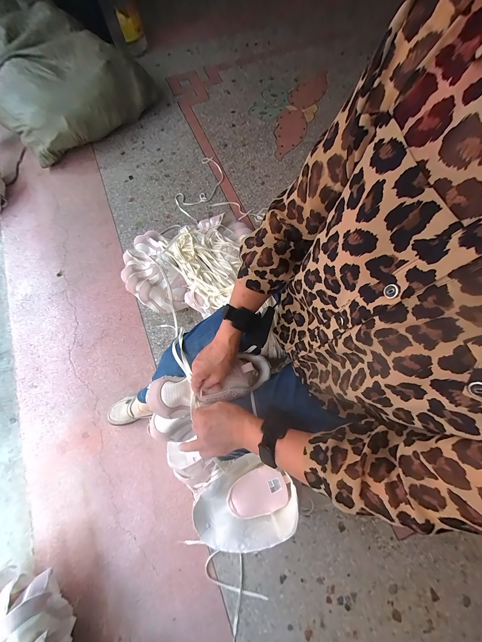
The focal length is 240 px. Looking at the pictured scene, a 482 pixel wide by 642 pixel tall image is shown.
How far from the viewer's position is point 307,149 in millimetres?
1440

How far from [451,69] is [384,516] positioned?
375 mm

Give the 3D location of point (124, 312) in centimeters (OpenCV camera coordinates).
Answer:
(-50.5, -3.5, 104.5)

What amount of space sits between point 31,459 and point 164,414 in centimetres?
84.7

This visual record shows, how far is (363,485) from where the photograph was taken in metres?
0.254

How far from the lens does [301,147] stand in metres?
1.437

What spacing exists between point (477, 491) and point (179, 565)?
925mm

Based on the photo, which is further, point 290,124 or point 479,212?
point 290,124

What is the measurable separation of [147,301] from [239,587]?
953 mm

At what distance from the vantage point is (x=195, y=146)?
4.868ft

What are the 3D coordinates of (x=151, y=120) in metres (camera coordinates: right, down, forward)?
(-0.621, -1.389, 1.668)

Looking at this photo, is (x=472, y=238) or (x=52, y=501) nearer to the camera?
(x=472, y=238)

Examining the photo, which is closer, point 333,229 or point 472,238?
point 472,238

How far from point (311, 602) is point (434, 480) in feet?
2.775

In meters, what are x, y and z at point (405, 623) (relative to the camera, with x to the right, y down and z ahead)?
(0.471, 0.865, 0.690)

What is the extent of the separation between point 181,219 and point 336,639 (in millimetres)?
1634

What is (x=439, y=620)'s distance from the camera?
68.5 cm

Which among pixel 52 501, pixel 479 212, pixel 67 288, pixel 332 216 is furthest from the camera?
pixel 67 288

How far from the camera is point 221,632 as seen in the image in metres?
0.695

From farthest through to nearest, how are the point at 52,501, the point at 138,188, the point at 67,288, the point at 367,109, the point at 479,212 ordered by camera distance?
the point at 138,188, the point at 67,288, the point at 52,501, the point at 367,109, the point at 479,212

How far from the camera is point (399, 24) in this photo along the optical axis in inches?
6.98

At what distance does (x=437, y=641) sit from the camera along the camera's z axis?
683mm

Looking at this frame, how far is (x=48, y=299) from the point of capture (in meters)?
1.156
